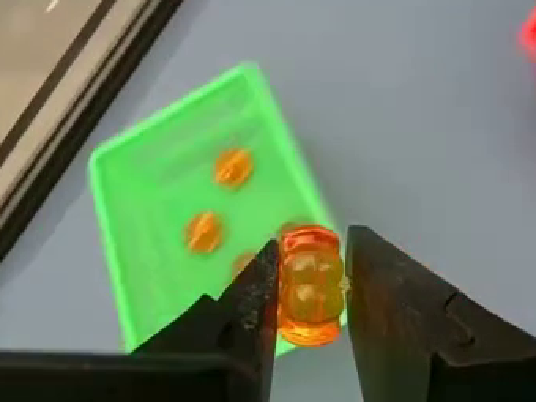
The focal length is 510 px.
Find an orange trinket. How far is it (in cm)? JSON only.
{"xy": [308, 284], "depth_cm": 9.3}
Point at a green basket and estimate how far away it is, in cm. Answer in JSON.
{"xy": [153, 197], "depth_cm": 33.6}
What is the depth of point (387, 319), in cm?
7.1
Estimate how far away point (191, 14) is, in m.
0.413
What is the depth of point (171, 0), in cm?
41.6
